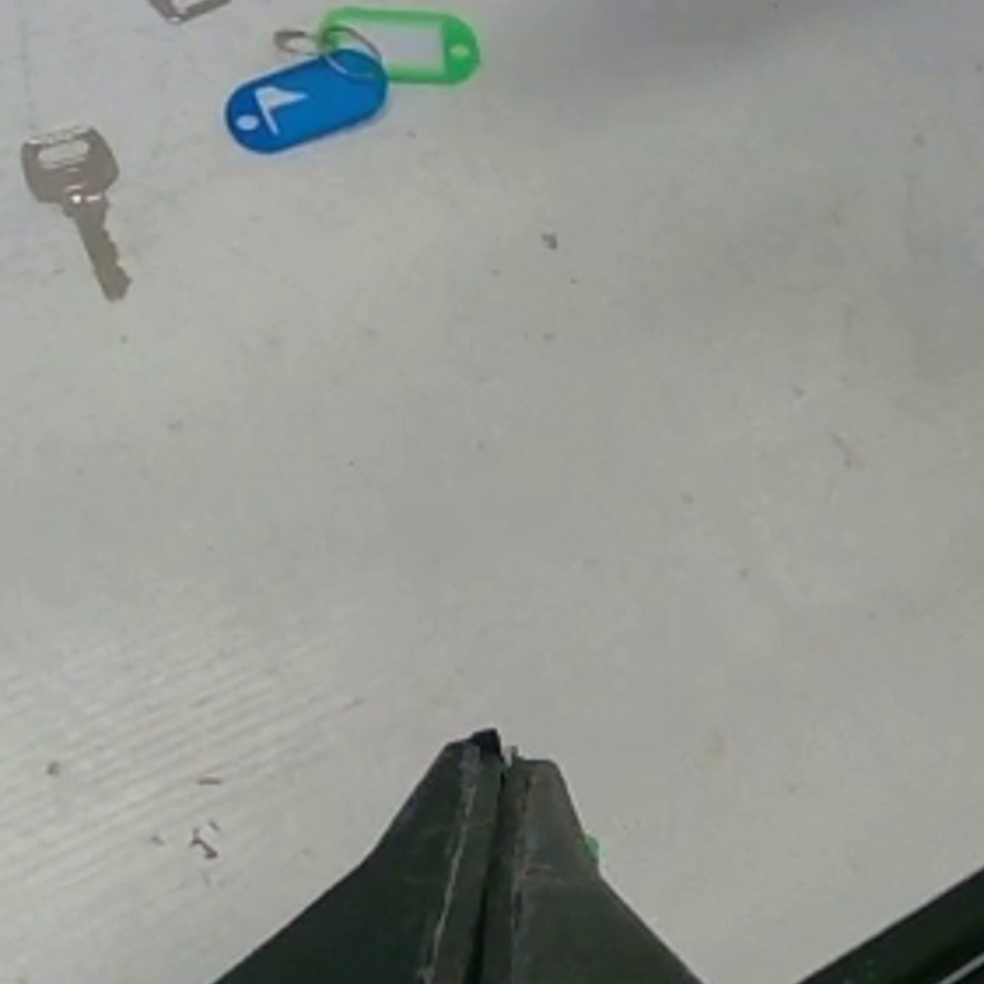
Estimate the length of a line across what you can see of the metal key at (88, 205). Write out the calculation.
Physical span ≈ 4.9 cm
Edge pixels: (53, 135), (129, 286)
Apparent span = sqrt((129 - 53)^2 + (286 - 135)^2) = 169 px
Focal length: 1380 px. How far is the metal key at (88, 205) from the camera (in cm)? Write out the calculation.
Distance = focal length * physical span / apparent span = 1380 * 4.9 / 169 = 40.0 cm
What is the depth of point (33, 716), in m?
0.351
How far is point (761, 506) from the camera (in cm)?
40.5
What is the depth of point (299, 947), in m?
0.092
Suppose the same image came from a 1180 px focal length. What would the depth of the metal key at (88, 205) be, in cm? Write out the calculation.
Distance = focal length * physical span / apparent span = 1180 * 4.9 / 169 = 34.2 cm
